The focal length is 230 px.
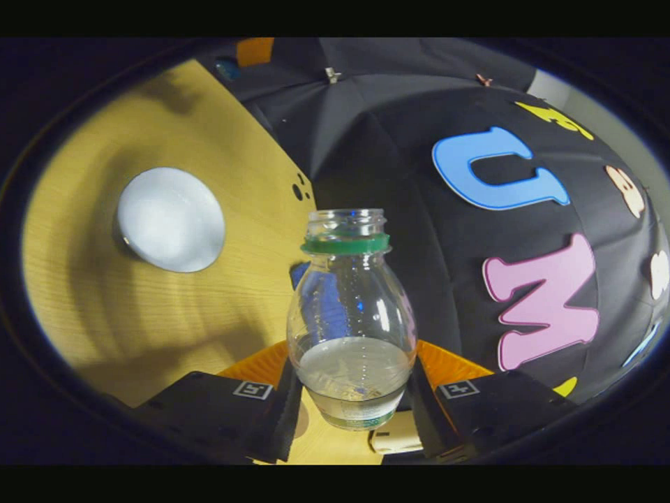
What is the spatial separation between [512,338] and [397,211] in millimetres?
437

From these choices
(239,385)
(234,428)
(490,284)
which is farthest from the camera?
(490,284)

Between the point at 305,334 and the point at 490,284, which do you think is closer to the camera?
the point at 305,334

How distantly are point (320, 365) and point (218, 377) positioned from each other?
47mm

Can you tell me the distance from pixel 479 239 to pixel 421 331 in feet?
0.864

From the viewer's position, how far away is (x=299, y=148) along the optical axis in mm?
624

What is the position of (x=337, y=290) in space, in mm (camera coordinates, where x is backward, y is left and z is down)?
(-89, -1, 17)

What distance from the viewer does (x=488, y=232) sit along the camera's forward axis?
42.4cm

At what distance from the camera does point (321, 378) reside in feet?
0.285

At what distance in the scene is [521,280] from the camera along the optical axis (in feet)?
1.177

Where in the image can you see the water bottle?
(350, 321)

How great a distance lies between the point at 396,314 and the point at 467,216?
47.7cm

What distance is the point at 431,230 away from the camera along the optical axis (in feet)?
1.632

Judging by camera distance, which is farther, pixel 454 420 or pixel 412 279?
pixel 412 279

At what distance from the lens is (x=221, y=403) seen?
5.8 cm

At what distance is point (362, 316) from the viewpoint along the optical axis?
8.6 cm

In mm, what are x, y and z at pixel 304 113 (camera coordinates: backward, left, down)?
(-569, 95, -471)

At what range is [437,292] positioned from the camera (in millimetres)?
453
